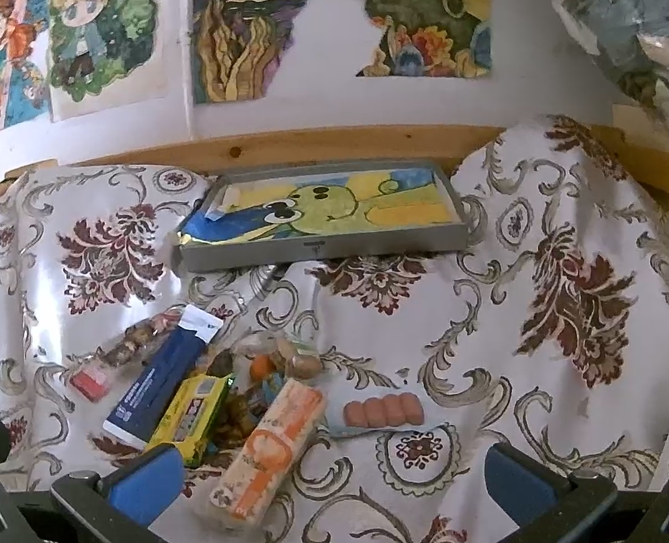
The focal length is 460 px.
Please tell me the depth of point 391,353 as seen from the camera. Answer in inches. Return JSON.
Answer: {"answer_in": 17.5}
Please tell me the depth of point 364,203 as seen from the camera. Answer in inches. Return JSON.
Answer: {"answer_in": 26.8}
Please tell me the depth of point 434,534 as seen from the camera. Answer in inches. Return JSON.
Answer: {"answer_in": 9.1}
